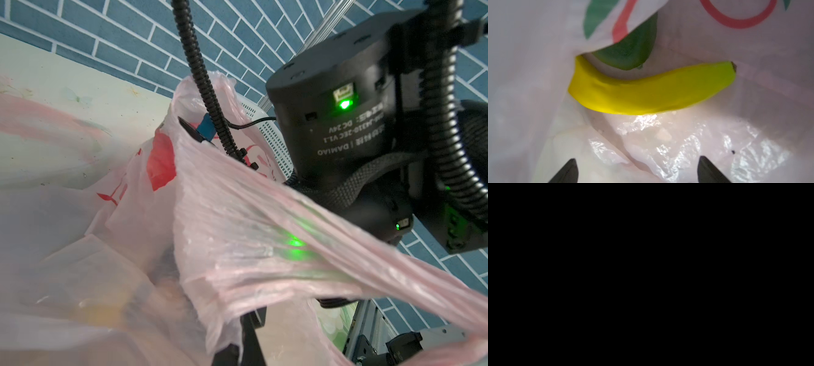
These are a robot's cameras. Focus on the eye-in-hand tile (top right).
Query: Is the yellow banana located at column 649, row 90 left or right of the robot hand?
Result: Right
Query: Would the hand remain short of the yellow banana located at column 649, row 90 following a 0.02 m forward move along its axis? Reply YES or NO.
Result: YES
